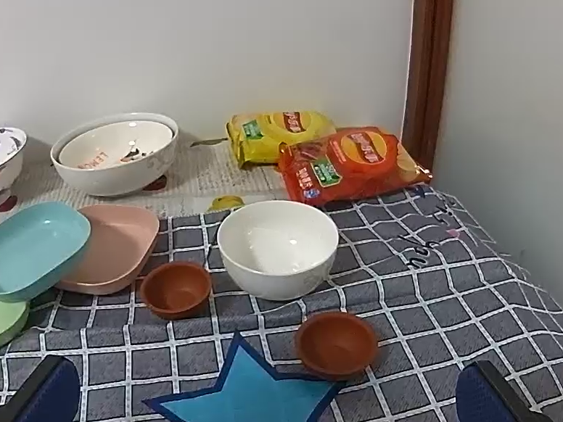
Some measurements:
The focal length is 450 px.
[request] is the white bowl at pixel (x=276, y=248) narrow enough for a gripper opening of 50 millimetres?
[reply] no
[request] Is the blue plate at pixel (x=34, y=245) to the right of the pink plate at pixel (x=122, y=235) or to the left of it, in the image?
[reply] left
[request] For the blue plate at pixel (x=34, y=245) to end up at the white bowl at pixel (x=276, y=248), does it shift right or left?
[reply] right
